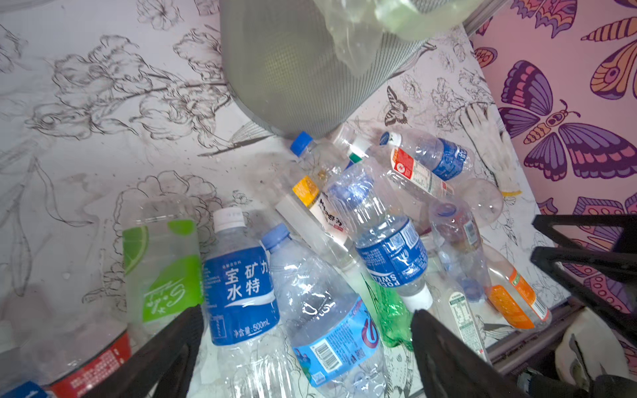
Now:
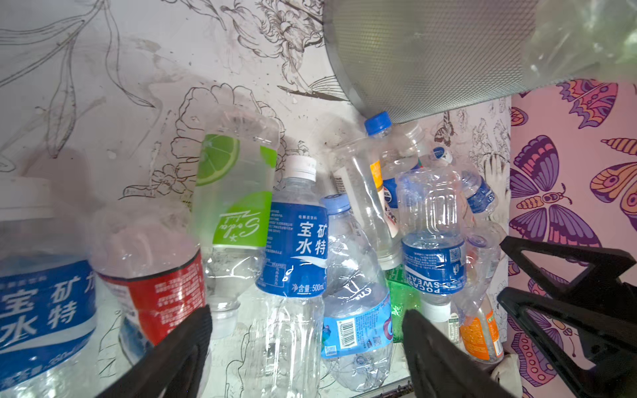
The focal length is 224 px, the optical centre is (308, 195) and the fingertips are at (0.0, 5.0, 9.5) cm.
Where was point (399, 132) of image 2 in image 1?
[326, 142]
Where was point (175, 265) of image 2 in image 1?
[86, 359]
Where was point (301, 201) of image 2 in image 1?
[224, 252]
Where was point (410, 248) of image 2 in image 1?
[359, 249]
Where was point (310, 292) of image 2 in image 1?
[251, 332]
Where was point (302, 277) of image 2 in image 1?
[239, 321]
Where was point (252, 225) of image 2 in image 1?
[177, 292]
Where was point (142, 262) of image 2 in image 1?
[56, 367]
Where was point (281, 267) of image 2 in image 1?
[219, 318]
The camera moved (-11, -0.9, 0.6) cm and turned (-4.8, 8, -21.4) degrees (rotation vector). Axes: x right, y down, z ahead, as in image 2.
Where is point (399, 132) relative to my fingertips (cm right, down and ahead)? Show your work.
Same point in image 1: (326, 142)
Lens distortion: small
Corrected for the turn = (326, 142) rotated by (4.8, -8, 21.4) degrees = (317, 127)
Shift in x = 317 - 399 = -82 px
Pixels from centre = 317 - 308 = 9 px
Depth = (focal length * move right - pixels from centre * move ahead) / shift = (224 * (-11) - 9 * 0.6) / (-82) = (-2464 - 5.4) / (-82) = -2469.4 / (-82) = 30.1 cm
Right of the camera ≈ 12.3 cm
Down from the camera ≈ -7.9 cm
From the fingertips = (right, down, depth) - fingertips = (12.3, -7.9, 30.1) - (0.0, 5.0, 9.5) = (12.3, -12.9, 20.6) cm
Would the fingertips close on that exact spot? no
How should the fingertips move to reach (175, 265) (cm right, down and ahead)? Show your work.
Same point in image 1: (86, 359)
Lens distortion: small
Corrected for the turn = (86, 359) rotated by (4.8, -8, 21.4) degrees = (-25, 251)
Shift in x = -25 - 175 = -200 px
Pixels from centre = -25 - 308 = -333 px
Depth = (focal length * move right - pixels from centre * move ahead) / shift = (224 * (-11) - (-333) * 0.6) / (-200) = (-2464 - (-199.8)) / (-200) = -2264.2 / (-200) = 11.3 cm
Right of the camera ≈ -6.7 cm
Down from the camera ≈ 3.3 cm
From the fingertips = (right, down, depth) - fingertips = (-6.7, 3.3, 11.3) - (0.0, 5.0, 9.5) = (-6.7, -1.7, 1.8) cm
Would the fingertips close on that exact spot? no
